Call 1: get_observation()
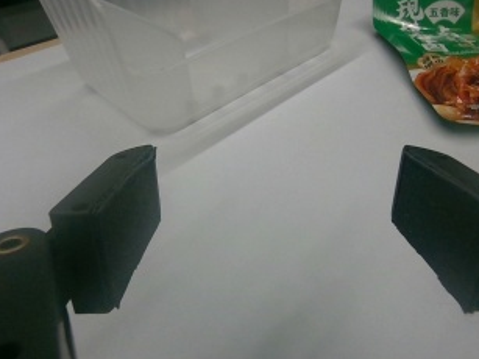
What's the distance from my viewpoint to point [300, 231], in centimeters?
approximately 17.7 cm

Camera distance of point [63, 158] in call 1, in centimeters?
approximately 23.5 cm

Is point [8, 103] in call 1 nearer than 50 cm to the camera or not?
yes

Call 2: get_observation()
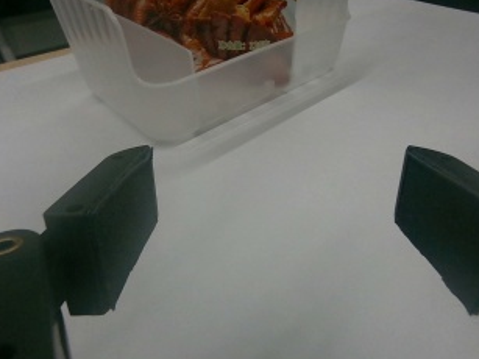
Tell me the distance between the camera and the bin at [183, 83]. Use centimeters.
approximately 22.2 cm

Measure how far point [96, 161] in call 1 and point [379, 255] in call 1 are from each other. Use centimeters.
approximately 18.4 cm

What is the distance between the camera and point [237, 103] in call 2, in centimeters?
approximately 26.8 cm

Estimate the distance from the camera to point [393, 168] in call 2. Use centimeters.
approximately 22.9 cm

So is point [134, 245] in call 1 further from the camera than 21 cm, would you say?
no

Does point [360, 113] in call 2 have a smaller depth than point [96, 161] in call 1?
no

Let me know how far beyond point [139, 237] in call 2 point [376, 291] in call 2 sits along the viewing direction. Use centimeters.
approximately 6.5 cm

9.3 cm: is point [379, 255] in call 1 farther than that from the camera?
yes

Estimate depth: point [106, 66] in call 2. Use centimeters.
approximately 24.7 cm

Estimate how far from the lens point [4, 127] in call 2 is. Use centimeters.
approximately 27.6 cm

